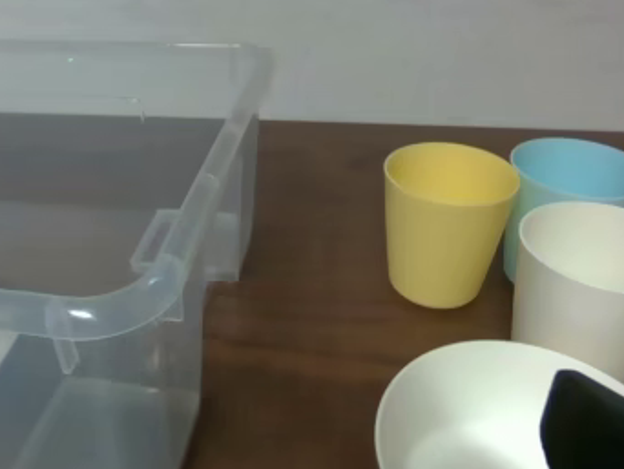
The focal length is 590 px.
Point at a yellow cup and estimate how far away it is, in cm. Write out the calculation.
Pixel: (453, 183)
Edges: (452, 145), (452, 307)
Span in the image = 307 − 145 = 162 px
Real span ≈ 9.9 cm
Depth = focal length × real span / span in the image = 590 × 9.9 / 162 = 36.1 cm
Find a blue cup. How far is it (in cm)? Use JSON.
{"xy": [575, 170], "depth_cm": 36.4}
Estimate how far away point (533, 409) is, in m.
0.273
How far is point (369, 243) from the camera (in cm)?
42.2
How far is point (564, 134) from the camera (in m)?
0.561
